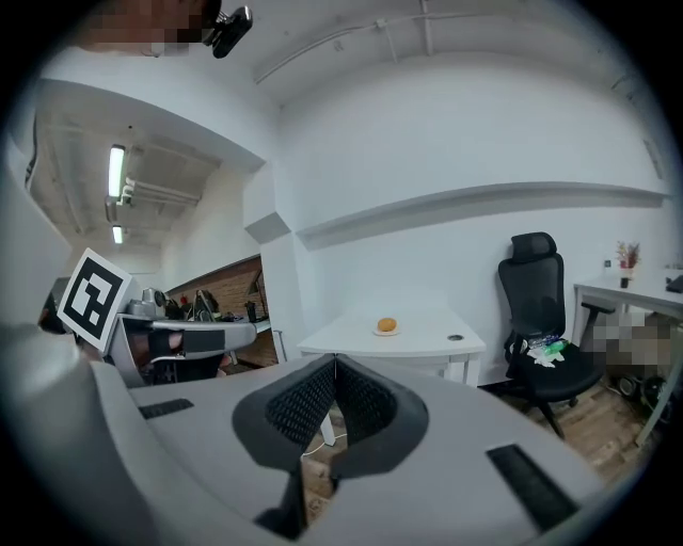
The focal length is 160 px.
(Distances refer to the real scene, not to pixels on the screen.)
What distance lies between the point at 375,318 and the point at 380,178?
36.14 inches

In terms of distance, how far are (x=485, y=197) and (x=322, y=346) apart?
1.36 m

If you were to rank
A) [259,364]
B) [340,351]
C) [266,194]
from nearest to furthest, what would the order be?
[340,351], [266,194], [259,364]

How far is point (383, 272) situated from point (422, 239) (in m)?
0.35

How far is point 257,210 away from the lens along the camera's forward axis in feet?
3.75

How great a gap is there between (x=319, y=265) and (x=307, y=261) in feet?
0.33

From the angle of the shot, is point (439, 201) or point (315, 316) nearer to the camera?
point (439, 201)

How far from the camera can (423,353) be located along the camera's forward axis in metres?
0.51

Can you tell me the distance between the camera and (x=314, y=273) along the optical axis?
1349 mm

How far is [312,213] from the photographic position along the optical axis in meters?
1.15

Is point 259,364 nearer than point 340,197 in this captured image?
No

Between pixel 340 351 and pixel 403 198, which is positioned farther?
pixel 403 198

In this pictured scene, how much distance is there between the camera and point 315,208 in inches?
44.94

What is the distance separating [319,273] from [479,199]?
131.6 centimetres

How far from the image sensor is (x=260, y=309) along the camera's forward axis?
1527mm

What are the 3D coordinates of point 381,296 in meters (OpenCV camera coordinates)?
(0.289, 0.175, 1.139)

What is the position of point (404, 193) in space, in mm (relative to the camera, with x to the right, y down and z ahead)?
(391, -489, 898)

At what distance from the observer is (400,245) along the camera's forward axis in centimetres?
106.9

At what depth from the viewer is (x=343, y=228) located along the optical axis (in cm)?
122.9

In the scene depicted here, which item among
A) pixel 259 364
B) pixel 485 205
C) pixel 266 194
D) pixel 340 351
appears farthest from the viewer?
pixel 259 364

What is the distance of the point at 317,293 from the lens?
4.414 ft

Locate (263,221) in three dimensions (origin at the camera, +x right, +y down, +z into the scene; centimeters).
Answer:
(-60.7, -40.0, 114.6)

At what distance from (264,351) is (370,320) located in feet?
4.94
